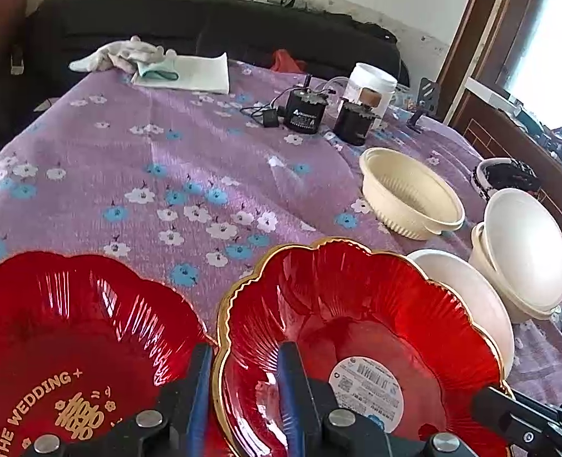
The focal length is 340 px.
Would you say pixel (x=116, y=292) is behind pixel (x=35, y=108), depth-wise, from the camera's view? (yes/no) No
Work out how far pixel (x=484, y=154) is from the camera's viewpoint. 1299 mm
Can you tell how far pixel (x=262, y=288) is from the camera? 144 mm
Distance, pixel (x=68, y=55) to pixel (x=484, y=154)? 1880 mm
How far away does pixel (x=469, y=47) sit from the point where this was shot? 1445 mm
